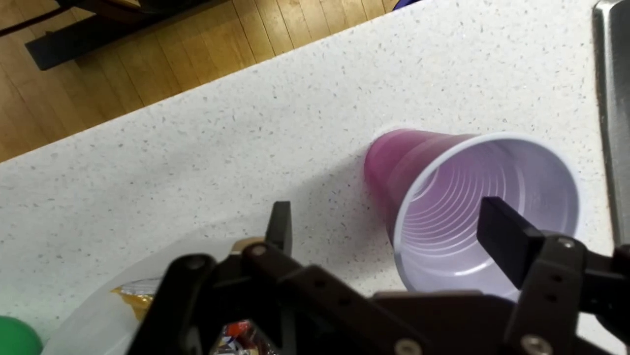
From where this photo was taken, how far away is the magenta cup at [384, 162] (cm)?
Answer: The camera is 22.1 cm from the magenta cup at [384, 162].
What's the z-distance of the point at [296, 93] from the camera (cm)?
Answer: Approximately 25.2 cm.
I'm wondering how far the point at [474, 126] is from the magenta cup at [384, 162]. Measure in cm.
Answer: About 10.5 cm, straight-line.
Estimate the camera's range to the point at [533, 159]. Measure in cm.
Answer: Looks like 18.6 cm.
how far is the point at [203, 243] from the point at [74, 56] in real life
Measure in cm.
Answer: That's roughly 103.0 cm.
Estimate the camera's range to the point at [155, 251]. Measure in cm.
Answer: Roughly 27.0 cm.
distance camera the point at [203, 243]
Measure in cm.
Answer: The depth is 27.4 cm.
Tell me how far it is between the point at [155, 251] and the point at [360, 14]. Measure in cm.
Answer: Best guess: 106.1 cm.
